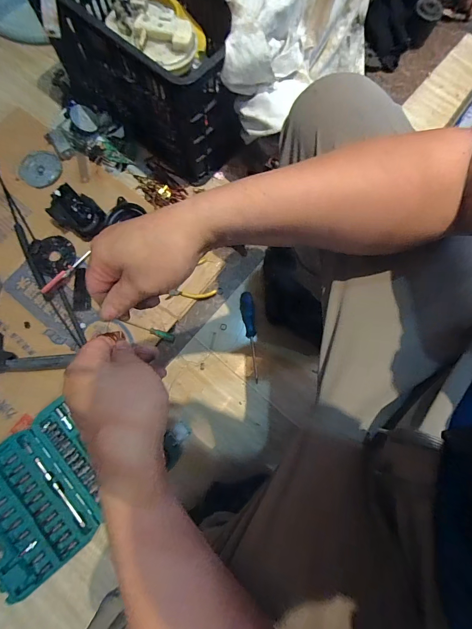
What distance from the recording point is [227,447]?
2.193 feet

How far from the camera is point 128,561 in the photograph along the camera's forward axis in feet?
0.602

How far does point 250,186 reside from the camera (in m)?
0.247

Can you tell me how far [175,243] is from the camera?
24.3cm

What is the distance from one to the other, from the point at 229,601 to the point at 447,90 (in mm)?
1236

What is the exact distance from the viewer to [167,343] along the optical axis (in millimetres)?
711

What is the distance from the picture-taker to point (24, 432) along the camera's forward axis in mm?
649

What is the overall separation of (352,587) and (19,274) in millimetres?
831

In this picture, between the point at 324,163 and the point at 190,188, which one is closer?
the point at 324,163

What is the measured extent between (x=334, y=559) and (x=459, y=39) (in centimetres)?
135.0

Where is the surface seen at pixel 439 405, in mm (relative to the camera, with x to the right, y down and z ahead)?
(180, 81, 285)

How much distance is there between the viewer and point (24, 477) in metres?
0.633

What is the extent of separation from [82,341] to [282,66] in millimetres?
690

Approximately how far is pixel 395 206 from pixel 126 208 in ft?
2.079

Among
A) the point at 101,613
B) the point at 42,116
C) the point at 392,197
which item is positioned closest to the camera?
the point at 392,197

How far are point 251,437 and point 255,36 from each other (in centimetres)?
74.2

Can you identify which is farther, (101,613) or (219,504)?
(219,504)

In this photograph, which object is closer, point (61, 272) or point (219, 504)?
point (219, 504)

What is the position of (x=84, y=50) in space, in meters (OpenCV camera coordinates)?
(-0.318, -0.556, 0.676)

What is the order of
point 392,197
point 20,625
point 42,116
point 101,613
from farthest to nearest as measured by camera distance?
point 42,116, point 20,625, point 101,613, point 392,197

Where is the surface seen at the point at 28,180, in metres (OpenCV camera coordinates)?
(-0.511, -0.330, 0.791)

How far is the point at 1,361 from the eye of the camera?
2.171 ft

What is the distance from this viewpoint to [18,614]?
1.985 ft
